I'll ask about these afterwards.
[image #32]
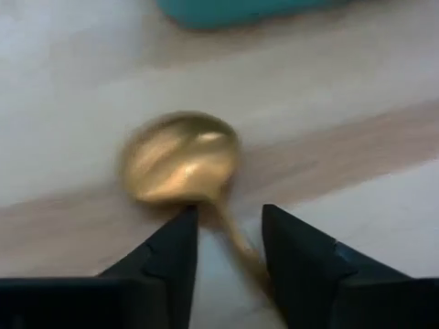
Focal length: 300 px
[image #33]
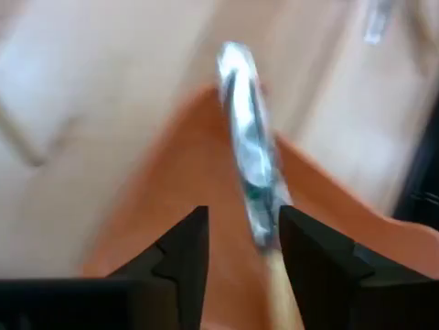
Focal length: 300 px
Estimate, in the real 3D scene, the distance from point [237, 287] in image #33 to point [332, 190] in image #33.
around 9.7 cm
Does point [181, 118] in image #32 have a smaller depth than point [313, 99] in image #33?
yep
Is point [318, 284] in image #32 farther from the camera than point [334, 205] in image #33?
nope
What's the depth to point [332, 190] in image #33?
around 21.2 cm
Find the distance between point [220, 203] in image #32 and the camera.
around 10.3 cm
